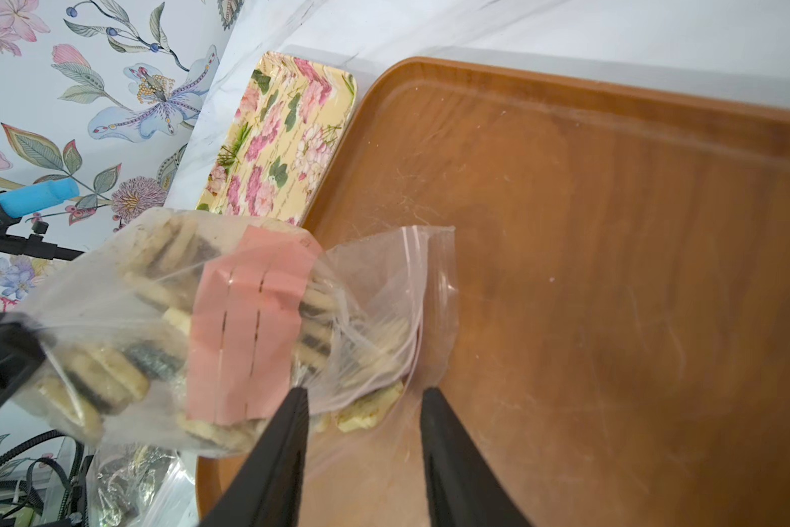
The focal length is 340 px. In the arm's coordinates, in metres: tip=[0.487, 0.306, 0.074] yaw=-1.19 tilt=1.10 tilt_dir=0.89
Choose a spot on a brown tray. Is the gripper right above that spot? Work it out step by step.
Brown tray: at (651, 384)
Spot straight below the gripper: (462, 406)
Error right in the image ≈ 0.061 m
Error up in the image ≈ 0.008 m
Image right, in the arm's axes = (cos(yaw), sin(yaw)) = (cos(-1.19), sin(-1.19)) = (0.372, -0.928)
Image up, in the arm's axes = (-sin(yaw), cos(yaw)) = (0.928, 0.372)
Move = error right × image right + error up × image up = 0.061 × (0.372, -0.928) + 0.008 × (0.928, 0.372) = (0.030, -0.054) m
Goal = tip + move = (0.487, 0.306) + (0.030, -0.054) = (0.517, 0.252) m
Length of the move = √(0.030² + (-0.054)²) = 0.062 m
Lined up (within 0.02 m)? 0.062 ≥ 0.02, so no
